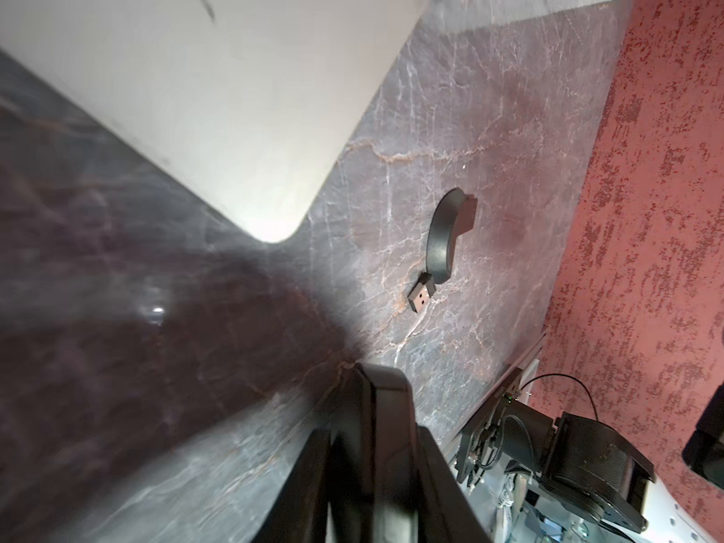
Where along the depth axis is the curved black battery cover at pixel (x=446, y=245), counting from the camera (inches)?
6.8 inches.
The surface at (x=601, y=183) closer than the small black wireless mouse receiver at pixel (x=422, y=297)? Return a boolean.
False
Along the viewing direction, how far away is the surface at (x=669, y=480) (inches)?
20.8 inches.
Estimate the true distance between the surface at (x=592, y=283) and the curved black battery cover at pixel (x=446, y=245). I need it in inches.
22.3 inches.
The surface at (x=592, y=283) vs the surface at (x=189, y=92): is the first one nearer the camera? Return a boolean.
False
